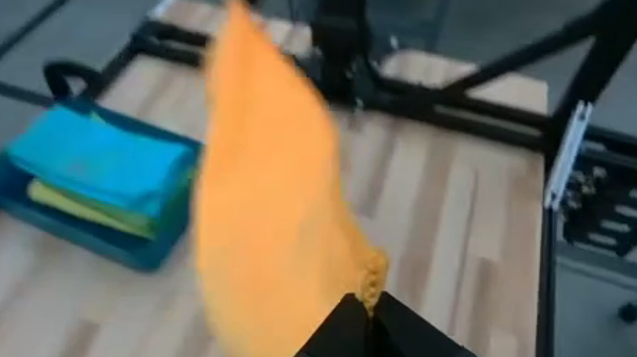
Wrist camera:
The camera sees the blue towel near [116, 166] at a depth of 56 cm.
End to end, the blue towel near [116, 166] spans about 21 cm.
